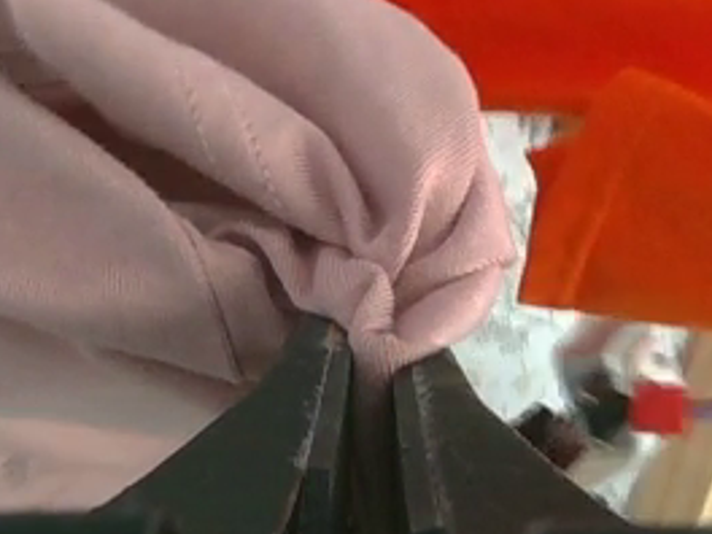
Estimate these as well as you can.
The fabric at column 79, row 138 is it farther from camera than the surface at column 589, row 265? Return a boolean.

False

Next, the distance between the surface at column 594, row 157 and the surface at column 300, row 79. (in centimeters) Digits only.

17.4

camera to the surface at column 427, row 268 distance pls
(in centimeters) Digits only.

14.5

